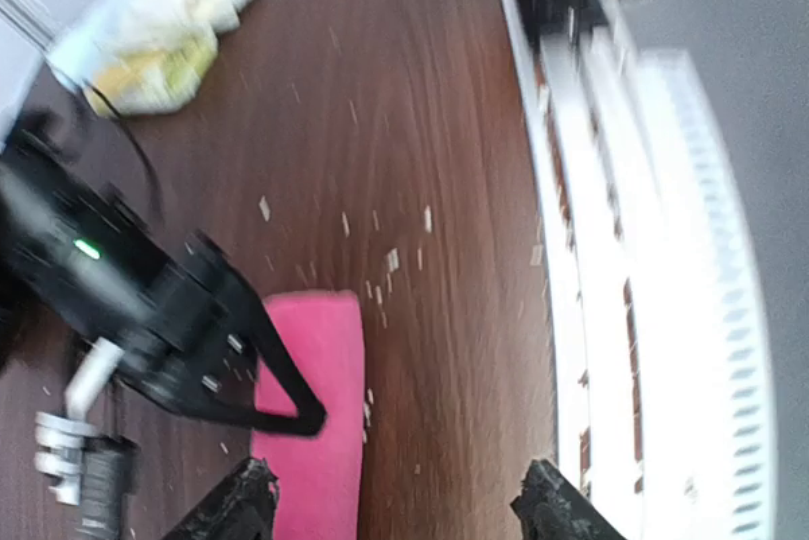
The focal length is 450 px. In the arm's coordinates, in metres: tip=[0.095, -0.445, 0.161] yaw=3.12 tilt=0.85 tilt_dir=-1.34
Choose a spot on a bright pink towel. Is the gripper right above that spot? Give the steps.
Bright pink towel: at (319, 327)
Where the gripper would land: (469, 451)
Offset right in the picture ≈ -0.077 m
Offset up in the picture ≈ 0.067 m
Picture right, in the arm's axes = (cos(yaw), sin(yaw)) = (cos(3.12), sin(3.12)) = (-1.000, 0.022)
Picture up, in the arm's axes = (-sin(yaw), cos(yaw)) = (-0.022, -1.000)
Move = offset right * picture right + offset up * picture up = -0.077 * (-1.000, 0.022) + 0.067 * (-0.022, -1.000) = (0.076, -0.069) m
New position = tip + move = (0.095, -0.445) + (0.076, -0.069) = (0.171, -0.514) m
Distance to move = sqrt(0.076^2 + (-0.069)^2) = 0.103 m
Lined up (within 0.02 m)? 0.103 >= 0.02, so no
